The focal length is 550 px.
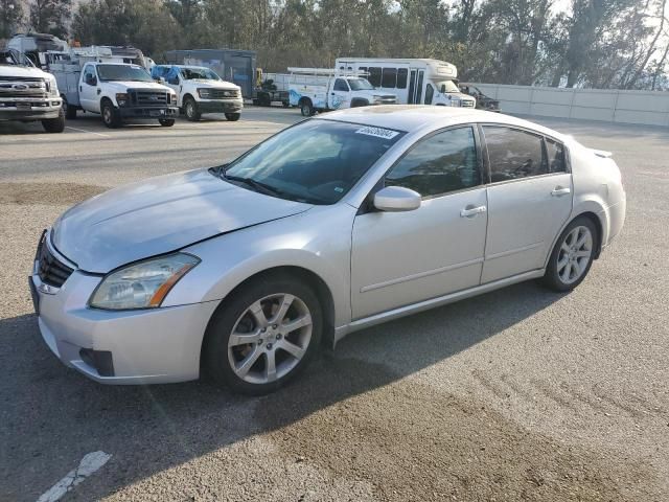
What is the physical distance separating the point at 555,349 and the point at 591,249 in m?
1.45

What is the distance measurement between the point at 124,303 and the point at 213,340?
1.57 feet

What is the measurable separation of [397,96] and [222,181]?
919 inches

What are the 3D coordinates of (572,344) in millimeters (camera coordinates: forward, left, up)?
(3955, -1700, -669)

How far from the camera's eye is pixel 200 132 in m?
16.2

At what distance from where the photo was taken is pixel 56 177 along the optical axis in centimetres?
859

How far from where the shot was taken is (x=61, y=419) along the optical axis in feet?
9.34

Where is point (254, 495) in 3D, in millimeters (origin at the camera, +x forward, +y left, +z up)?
(2430, 351, -1072)

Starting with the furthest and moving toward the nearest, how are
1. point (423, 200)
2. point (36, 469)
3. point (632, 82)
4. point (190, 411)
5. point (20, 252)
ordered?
point (632, 82) → point (20, 252) → point (423, 200) → point (190, 411) → point (36, 469)

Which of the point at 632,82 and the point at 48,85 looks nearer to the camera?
the point at 48,85

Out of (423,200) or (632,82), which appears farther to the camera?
(632,82)

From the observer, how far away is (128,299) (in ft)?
8.96

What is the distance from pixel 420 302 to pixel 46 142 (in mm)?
11360

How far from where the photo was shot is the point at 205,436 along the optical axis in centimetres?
279

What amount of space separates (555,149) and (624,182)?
287 inches

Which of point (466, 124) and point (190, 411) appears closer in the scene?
point (190, 411)

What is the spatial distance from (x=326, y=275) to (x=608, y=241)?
3176 millimetres

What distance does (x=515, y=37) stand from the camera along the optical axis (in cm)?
5284

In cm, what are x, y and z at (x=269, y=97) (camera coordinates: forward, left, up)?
(3300, 390, 913)

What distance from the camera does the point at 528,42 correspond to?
5300 centimetres

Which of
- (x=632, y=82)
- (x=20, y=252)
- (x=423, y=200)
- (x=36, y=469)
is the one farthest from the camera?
(x=632, y=82)

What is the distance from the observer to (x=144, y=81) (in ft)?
55.9

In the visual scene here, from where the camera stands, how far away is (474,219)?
151 inches
